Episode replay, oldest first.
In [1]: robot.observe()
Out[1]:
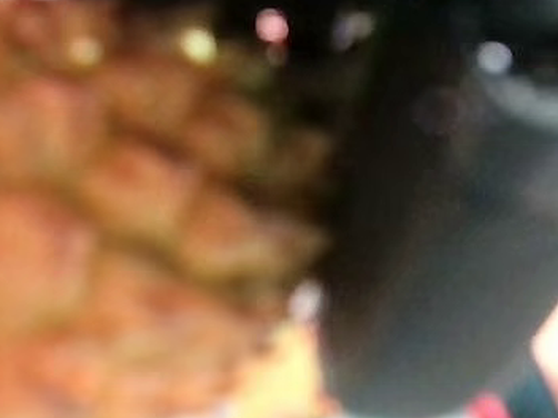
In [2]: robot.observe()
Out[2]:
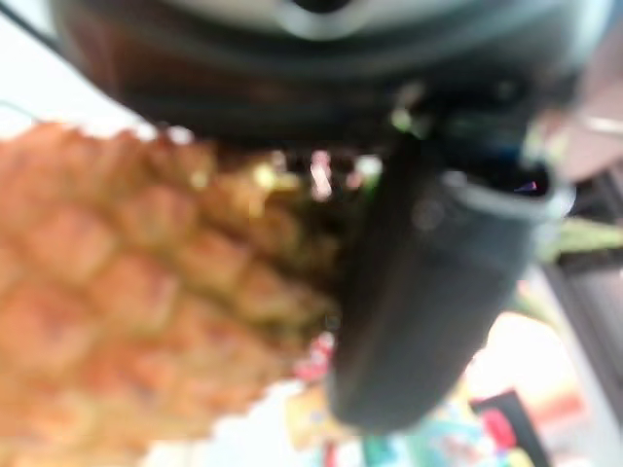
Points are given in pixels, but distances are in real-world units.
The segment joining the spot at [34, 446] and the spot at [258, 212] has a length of 7.9 cm.
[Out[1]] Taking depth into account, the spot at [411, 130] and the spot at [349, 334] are 3.3 cm apart.
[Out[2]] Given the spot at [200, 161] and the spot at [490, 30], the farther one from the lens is the spot at [200, 161].
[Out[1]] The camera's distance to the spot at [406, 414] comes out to 8.0 cm.
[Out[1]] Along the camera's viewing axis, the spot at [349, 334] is 7.5 cm out.
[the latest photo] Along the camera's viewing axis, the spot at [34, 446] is 6.8 cm out.
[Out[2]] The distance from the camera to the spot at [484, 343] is 6.3 cm.
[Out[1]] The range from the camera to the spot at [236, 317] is 8.1 cm.
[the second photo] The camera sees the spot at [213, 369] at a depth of 8.5 cm.
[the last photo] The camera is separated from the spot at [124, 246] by 7.6 cm.
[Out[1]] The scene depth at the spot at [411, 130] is 6.0 cm.
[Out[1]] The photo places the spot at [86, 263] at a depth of 7.1 cm.
